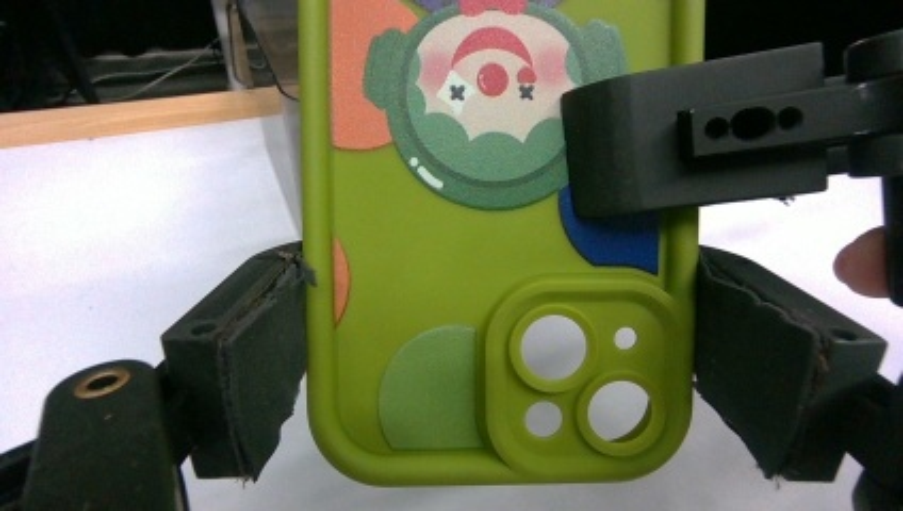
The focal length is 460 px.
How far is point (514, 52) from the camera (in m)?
0.080
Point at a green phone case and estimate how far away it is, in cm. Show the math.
Location: (499, 314)
Edge pixels: (305, 242), (695, 242)
Size in the image = 695 - 305 = 390 px
Real size ≈ 6.8 cm
Depth = focal length * real size / size in the image = 460 * 6.8 / 390 = 8.0 cm
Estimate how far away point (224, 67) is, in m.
1.689
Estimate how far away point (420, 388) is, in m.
0.082
